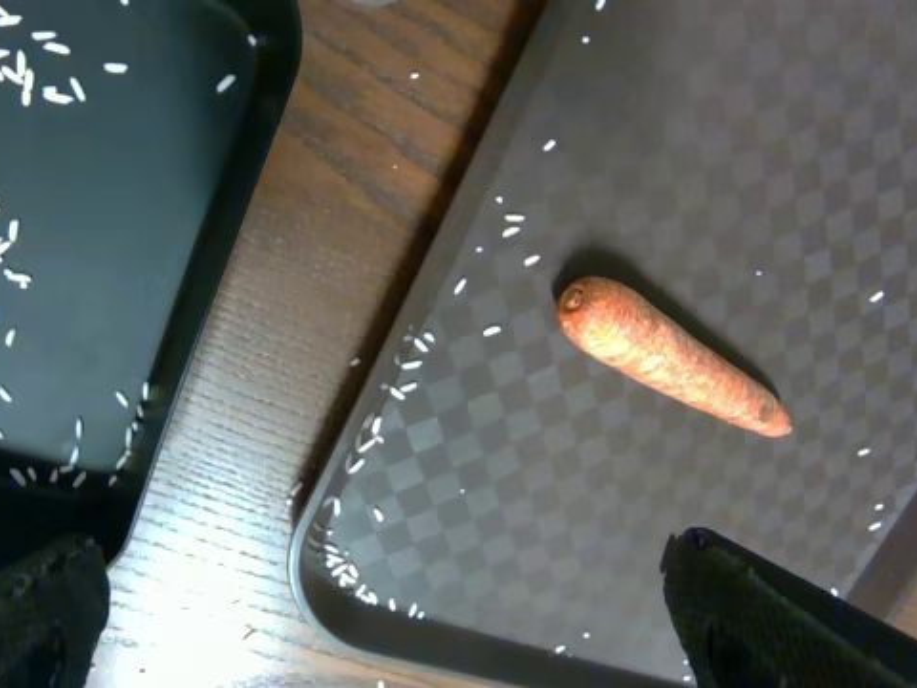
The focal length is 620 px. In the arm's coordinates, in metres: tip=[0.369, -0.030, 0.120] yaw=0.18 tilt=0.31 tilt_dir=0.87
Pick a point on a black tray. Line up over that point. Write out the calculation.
Black tray: pixel (119, 171)
Where the gripper would land: (289, 348)
Error right in the picture ≈ -0.049 m
Error up in the picture ≈ 0.059 m
Picture right, in the arm's axes = (cos(yaw), sin(yaw)) = (cos(0.18), sin(0.18)) = (0.984, 0.179)
Picture up, in the arm's axes = (-sin(yaw), cos(yaw)) = (-0.179, 0.984)
Move = error right × picture right + error up × picture up = -0.049 × (0.984, 0.179) + 0.059 × (-0.179, 0.984) = (-0.059, 0.049) m
Goal = tip + move = (0.369, -0.030) + (-0.059, 0.049) = (0.310, 0.019) m
Distance to move = √((-0.059)² + 0.049²) = 0.077 m
Lined up before moving (within 0.02 m)? 0.077 ≥ 0.02, so no
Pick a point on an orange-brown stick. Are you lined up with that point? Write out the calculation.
Orange-brown stick: pixel (619, 331)
Where the gripper would land: (289, 348)
Error right in the picture ≈ 0.109 m
Error up in the picture ≈ 0.008 m
Picture right, in the arm's axes = (cos(yaw), sin(yaw)) = (cos(0.18), sin(0.18)) = (0.984, 0.179)
Picture up, in the arm's axes = (-sin(yaw), cos(yaw)) = (-0.179, 0.984)
Move = error right × picture right + error up × picture up = 0.109 × (0.984, 0.179) + 0.008 × (-0.179, 0.984) = (0.106, 0.027) m
Goal = tip + move = (0.369, -0.030) + (0.106, 0.027) = (0.475, -0.003) m
Distance to move = √(0.106² + 0.027²) = 0.109 m
Lined up (within 0.02 m)? 0.109 ≥ 0.02, so no
